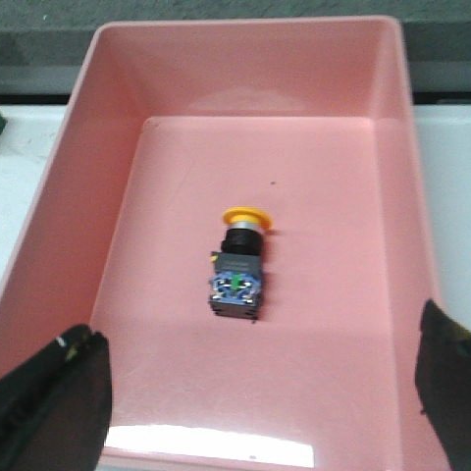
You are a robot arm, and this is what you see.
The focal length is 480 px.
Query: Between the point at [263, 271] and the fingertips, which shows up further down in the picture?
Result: the fingertips
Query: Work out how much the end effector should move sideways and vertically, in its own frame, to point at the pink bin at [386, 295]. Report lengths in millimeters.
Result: 95 millimeters to the right and 102 millimeters down
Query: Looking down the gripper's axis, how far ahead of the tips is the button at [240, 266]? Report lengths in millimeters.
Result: approximately 209 millimeters
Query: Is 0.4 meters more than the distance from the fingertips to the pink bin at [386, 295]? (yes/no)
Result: yes
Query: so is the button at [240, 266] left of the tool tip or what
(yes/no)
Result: yes
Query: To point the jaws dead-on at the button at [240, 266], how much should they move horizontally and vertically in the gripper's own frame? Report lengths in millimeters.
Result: 11 millimeters to the left and 76 millimeters down
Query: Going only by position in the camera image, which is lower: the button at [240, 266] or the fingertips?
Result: the fingertips
